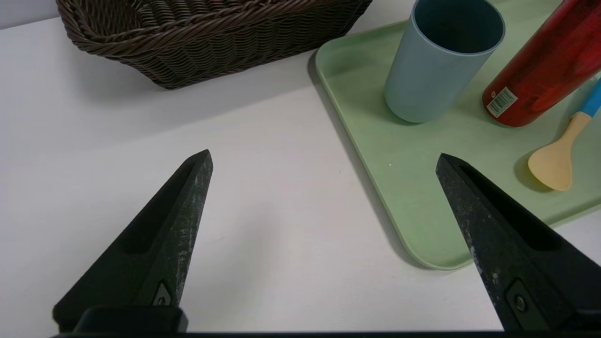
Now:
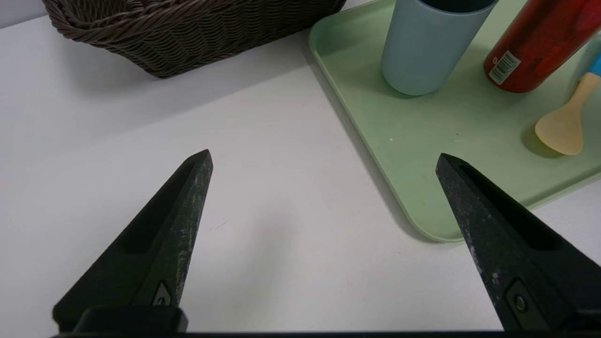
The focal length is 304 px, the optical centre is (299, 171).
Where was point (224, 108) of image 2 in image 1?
[229, 122]
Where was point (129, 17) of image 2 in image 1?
[145, 33]
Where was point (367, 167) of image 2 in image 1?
[366, 190]
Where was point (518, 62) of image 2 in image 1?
[515, 98]
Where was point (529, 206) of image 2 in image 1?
hidden
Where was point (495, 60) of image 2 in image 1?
[493, 94]
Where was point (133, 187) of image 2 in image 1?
[135, 197]
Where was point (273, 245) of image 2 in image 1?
[270, 262]
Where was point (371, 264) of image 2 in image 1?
[365, 286]
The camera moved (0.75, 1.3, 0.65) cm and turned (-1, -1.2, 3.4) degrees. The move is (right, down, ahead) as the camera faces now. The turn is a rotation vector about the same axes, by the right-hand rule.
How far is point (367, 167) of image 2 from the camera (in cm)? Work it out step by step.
Same point in image 1: (366, 190)
Lens distortion: small
With the camera's turn undone = (366, 190) rotated by (1, 1.2, -3.4) degrees = (374, 181)
Parallax in y = 181 - 167 = 14 px
Pixels from centre = 181 - 171 = 10 px
Depth = (focal length * move down - pixels from centre * move ahead) / parallax = (304 * 1.3 - 10 * 0.65) / 14 = (395.2 - 6.5) / 14 = 388.7 / 14 = 27.8 cm
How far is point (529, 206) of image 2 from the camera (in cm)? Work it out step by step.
Same point in image 1: hidden, so can't triangulate
Estimated depth ≈ 25.1 cm
